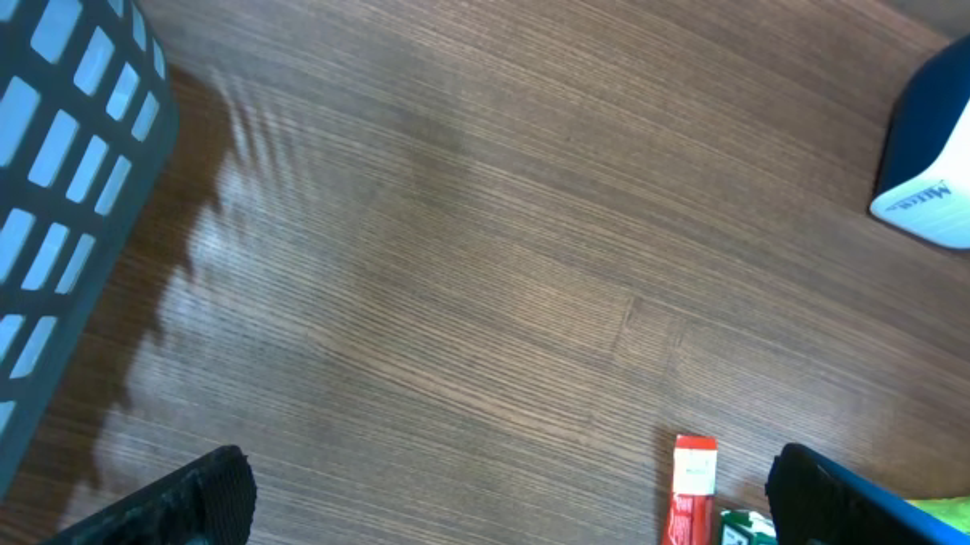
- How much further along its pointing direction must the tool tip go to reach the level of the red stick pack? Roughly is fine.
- 14 centimetres
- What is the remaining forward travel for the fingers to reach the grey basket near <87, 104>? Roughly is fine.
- 13 centimetres
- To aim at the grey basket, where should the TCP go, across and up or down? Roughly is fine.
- Left by 16 centimetres / up by 5 centimetres
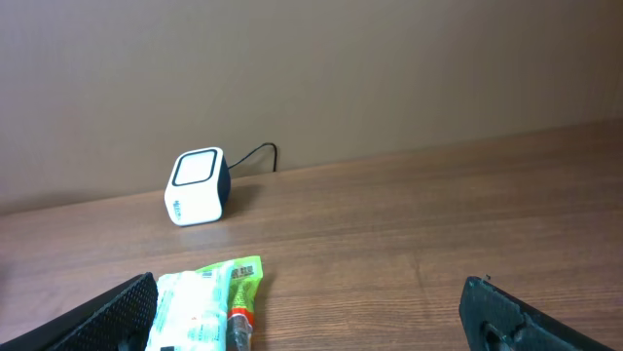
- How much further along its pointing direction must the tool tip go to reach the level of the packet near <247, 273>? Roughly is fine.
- 20 centimetres
